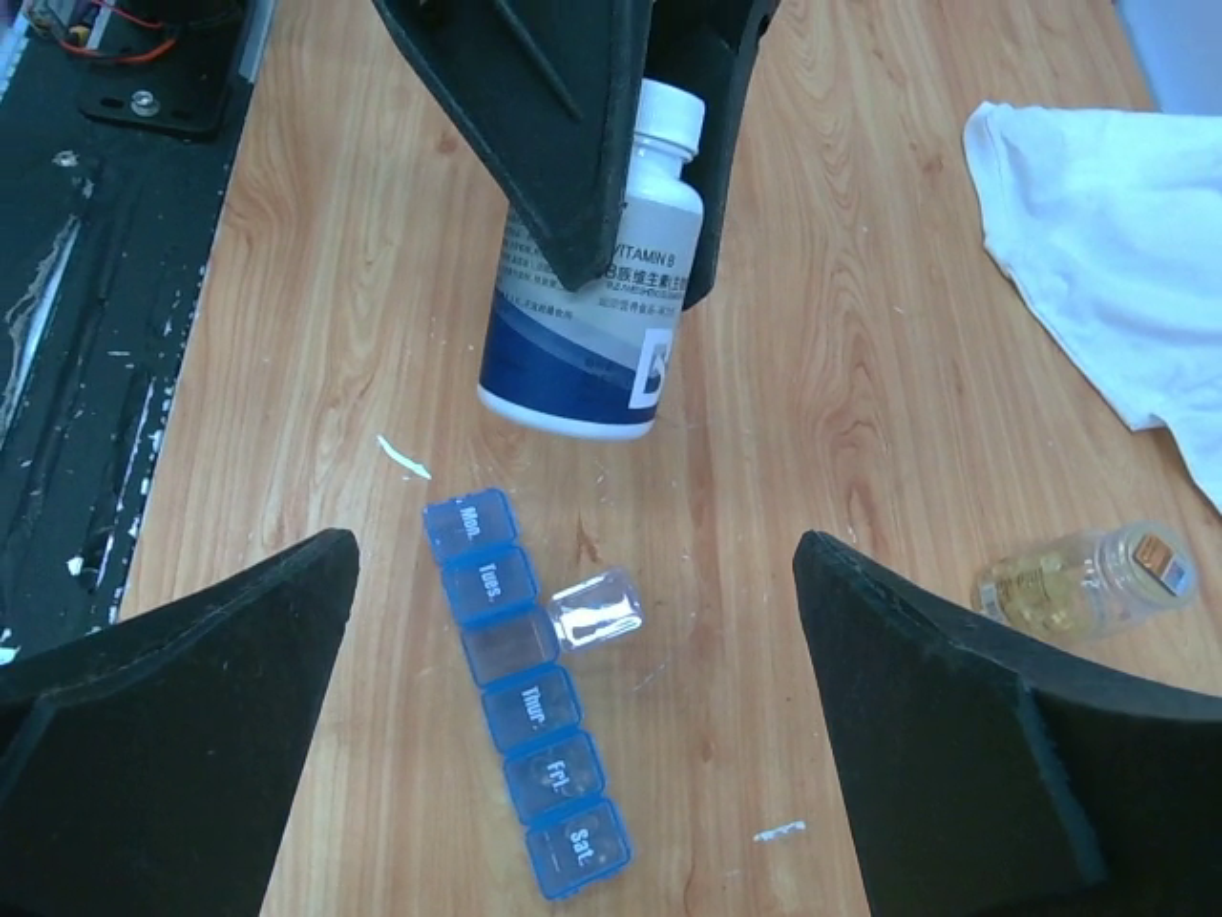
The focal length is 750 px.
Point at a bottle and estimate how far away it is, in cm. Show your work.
Position in the image: (1093, 583)
Edge pixels: (1066, 538), (1102, 635)
Span in pixels = √((1102 - 1066)² + (635 - 538)²) = 103 px
Physical span ≈ 4.7 cm
Depth = focal length × physical span / span in pixels = 750 × 4.7 / 103 = 34.2 cm
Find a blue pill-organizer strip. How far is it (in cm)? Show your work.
Position in the image: (579, 845)
Edge pixels: (462, 496), (590, 881)
Span in pixels = √((590 - 462)² + (881 - 496)²) = 406 px
Physical span ≈ 16.8 cm
Depth = focal length × physical span / span in pixels = 750 × 16.8 / 406 = 31.0 cm
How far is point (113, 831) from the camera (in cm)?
7.9
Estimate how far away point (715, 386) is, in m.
0.43
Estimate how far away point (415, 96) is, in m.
0.46
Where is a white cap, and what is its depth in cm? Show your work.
Position in the image: (669, 113)
Edge pixels: (660, 139), (679, 91)
Span in pixels = √((679 - 660)² + (139 - 91)²) = 52 px
Physical span ≈ 1.2 cm
Depth = focal length × physical span / span in pixels = 750 × 1.2 / 52 = 17.3 cm
